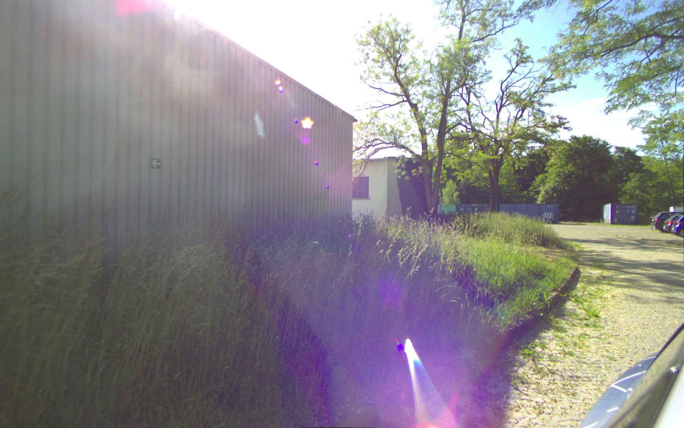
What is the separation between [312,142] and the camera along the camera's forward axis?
10043 mm

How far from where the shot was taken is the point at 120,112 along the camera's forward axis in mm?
5749

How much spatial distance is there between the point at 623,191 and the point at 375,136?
2538 inches

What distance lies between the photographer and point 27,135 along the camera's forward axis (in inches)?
187

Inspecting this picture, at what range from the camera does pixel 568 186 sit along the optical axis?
188 feet

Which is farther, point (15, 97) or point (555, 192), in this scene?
point (555, 192)

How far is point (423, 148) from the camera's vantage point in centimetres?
2107

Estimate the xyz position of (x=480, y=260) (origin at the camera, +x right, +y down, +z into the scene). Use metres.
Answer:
(2.65, 0.91, 6.57)

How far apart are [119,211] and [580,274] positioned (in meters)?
10.7

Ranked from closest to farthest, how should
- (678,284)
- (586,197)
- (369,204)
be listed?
(678,284), (369,204), (586,197)

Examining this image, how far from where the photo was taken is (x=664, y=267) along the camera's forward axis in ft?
33.1

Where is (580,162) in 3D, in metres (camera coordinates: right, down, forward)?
(39.75, -7.41, 57.97)

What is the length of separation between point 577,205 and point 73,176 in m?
75.6

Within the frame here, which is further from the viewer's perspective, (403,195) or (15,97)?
(403,195)

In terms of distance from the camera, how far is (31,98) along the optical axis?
4795mm

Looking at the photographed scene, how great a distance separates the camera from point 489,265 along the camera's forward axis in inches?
241

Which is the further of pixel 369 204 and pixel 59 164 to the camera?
pixel 369 204

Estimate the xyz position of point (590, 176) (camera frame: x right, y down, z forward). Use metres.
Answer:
(42.63, -5.51, 59.57)

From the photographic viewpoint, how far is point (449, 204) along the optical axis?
5361 centimetres

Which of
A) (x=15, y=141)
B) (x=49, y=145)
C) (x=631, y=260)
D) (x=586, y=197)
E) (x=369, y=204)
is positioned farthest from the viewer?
(x=586, y=197)

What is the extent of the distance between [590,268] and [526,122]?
47.0 ft

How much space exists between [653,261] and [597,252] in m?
3.19

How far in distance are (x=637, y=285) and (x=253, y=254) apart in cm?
827
